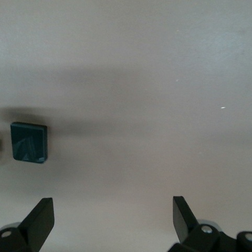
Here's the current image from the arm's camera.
How distant is point x=131, y=94 from point x=119, y=201? Answer in cm.

24.2

How far does the camera sit from point x=188, y=190? Answer in cm.

43.0

Has point x=131, y=94 got more than 90 cm of space between it and the camera?

No.

Camera-to-point x=233, y=243 range? Answer in cm.

10.0

Could you work out the distance between point x=233, y=243 and point x=231, y=18? Answer in cm.

34.1

What's the range from the camera to point x=139, y=166? Answer in cm.

42.5

What's the distance from my viewpoint to point x=119, y=201? Answer in cm.

45.8

Compared with point x=127, y=235, is point x=231, y=18 farther from the camera?

No.

